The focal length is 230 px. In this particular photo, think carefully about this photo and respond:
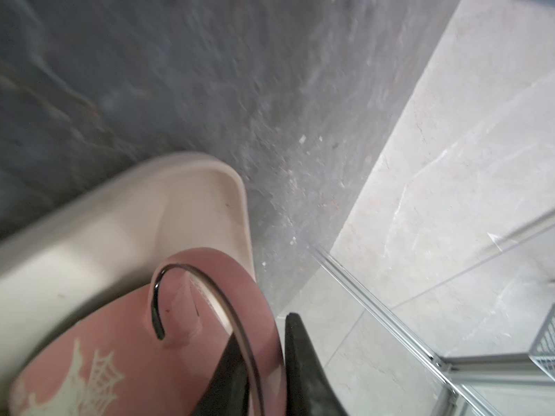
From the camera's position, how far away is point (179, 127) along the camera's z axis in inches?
3.25

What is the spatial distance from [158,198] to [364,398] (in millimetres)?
786

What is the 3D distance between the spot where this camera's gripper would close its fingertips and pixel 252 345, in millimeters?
32

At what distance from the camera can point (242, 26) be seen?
78 millimetres

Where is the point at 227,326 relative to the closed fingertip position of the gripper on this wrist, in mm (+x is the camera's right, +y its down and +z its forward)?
(-19, 1, 5)

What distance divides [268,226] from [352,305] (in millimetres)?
673

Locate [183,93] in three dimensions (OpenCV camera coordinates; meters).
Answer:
(-0.032, -0.036, 0.076)

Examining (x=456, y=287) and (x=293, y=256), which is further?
(x=456, y=287)

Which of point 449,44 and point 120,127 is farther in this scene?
point 449,44

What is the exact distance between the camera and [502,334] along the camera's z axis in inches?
19.11

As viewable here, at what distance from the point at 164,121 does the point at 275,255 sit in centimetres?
21.9

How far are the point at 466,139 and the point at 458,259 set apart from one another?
0.762ft

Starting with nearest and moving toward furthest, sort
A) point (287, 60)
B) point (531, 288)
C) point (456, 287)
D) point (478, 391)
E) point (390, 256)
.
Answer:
point (287, 60) → point (531, 288) → point (456, 287) → point (390, 256) → point (478, 391)

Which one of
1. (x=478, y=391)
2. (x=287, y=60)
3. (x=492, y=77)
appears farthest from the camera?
(x=478, y=391)

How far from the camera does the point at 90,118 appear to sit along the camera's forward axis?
0.06m

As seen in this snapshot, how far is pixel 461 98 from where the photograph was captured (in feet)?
0.98

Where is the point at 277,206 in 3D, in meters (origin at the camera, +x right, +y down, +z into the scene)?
(0.000, -0.002, 0.193)

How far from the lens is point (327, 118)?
0.17 meters

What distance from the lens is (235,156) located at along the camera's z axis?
116 millimetres

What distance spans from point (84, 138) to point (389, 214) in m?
0.53

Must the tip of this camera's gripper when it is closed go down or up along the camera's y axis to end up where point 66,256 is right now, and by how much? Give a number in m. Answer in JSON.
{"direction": "up", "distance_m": 0.032}

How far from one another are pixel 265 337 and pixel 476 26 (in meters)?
0.36

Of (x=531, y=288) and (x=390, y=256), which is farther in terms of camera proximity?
(x=390, y=256)

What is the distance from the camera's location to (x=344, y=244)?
699 millimetres

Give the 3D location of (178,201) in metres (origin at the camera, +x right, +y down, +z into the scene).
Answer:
(-0.043, -0.003, 0.100)

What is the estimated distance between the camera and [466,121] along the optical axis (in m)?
0.31

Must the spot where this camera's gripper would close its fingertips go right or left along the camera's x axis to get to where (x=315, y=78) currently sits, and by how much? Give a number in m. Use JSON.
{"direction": "right", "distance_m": 0.024}
